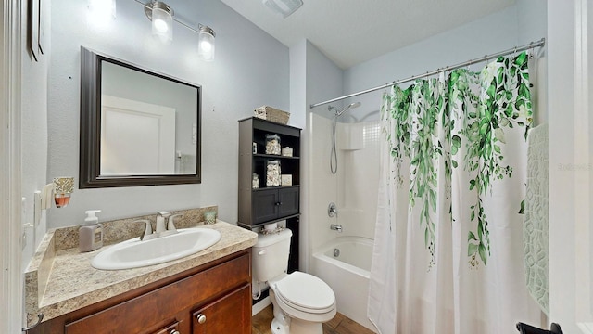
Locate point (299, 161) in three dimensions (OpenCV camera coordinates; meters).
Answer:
(0.03, -0.05, 2.03)

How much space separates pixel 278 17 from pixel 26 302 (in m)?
2.08

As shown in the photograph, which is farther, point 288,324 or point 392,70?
point 392,70

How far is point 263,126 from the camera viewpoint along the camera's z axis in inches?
65.0

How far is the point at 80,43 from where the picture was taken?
1.02 metres

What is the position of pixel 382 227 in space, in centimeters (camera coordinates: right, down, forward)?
(66, 46, 157)

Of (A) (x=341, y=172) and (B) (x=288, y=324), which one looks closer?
(B) (x=288, y=324)

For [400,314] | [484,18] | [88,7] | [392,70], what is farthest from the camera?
[392,70]

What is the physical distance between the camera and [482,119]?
120 centimetres

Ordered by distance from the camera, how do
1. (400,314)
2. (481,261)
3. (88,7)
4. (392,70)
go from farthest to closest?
(392,70), (400,314), (481,261), (88,7)

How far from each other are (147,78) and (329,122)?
1.65 meters

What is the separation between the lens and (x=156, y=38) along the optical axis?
4.12 feet

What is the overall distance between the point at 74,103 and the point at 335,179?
2.12 metres

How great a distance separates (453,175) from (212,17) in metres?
1.99

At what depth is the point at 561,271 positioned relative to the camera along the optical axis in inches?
15.4

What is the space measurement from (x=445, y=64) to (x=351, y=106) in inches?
36.0

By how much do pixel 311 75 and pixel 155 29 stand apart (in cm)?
134

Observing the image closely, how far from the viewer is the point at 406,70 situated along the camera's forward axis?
2158 mm

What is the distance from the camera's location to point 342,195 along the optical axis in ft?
8.21

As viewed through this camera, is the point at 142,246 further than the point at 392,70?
No

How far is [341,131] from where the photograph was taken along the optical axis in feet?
8.13

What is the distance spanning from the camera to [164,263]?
838 millimetres

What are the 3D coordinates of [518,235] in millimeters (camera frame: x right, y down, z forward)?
(1177, 361, 1090)
